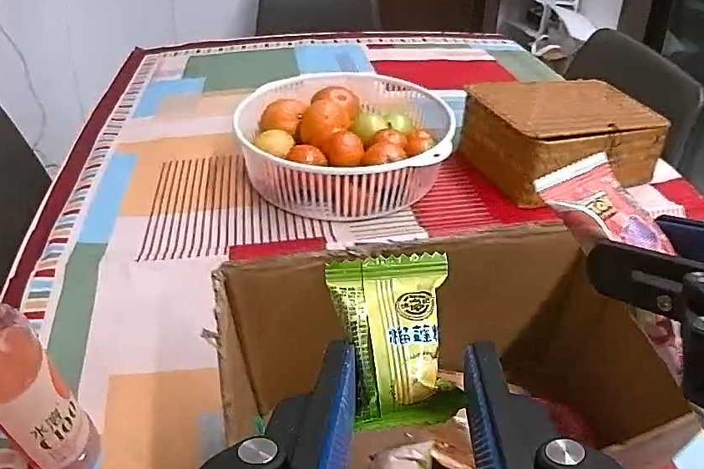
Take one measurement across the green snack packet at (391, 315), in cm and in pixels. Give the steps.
Physical size: about 4.0 cm
Endpoints: (384, 255), (405, 419)
Size in pixels = sqrt((405 - 384)^2 + (419 - 255)^2) = 165 px
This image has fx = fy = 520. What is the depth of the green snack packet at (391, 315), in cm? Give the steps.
Depth = focal length * physical size / size in pixels = 520 * 4.0 / 165 = 12.6 cm
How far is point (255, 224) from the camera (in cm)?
53.0
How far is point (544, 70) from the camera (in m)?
1.016
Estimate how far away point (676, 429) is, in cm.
20.1
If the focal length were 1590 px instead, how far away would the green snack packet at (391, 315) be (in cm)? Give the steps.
Depth = focal length * physical size / size in pixels = 1590 * 4.0 / 165 = 38.5 cm
